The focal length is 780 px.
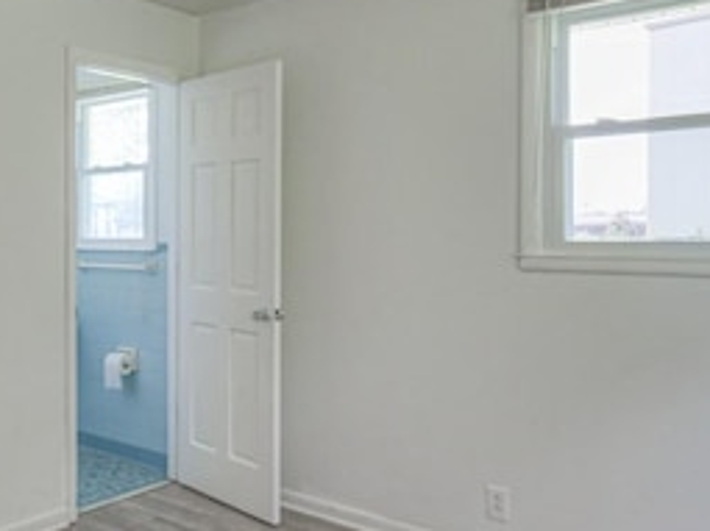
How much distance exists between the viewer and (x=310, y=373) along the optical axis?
382 centimetres

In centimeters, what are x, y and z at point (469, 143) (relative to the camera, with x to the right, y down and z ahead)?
(43, -50, 338)

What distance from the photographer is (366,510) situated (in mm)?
3679

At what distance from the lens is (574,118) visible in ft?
10.6

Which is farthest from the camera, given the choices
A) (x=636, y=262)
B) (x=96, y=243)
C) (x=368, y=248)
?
(x=96, y=243)

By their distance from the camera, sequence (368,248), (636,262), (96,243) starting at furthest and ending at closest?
(96,243) > (368,248) > (636,262)

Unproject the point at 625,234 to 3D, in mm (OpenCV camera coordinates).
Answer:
(929, -118, 3172)

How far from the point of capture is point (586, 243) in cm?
323

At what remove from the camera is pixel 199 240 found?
3.90 m

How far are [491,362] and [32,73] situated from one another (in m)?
2.26

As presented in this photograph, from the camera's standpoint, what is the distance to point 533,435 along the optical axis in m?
3.29

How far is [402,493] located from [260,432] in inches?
26.2

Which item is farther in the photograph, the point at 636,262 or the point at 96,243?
the point at 96,243

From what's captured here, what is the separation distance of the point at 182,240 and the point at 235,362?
70 cm

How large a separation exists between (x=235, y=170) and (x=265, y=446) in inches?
51.2

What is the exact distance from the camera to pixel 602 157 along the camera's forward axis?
320 centimetres

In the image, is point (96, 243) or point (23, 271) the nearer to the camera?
point (23, 271)

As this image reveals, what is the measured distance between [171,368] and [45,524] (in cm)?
107

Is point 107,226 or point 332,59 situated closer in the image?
point 332,59

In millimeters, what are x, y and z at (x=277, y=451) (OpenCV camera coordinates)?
(-377, 846, 3619)

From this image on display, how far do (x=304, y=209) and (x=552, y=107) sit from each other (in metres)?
1.16

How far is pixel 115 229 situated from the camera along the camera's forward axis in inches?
181

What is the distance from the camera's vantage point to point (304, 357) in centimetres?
382
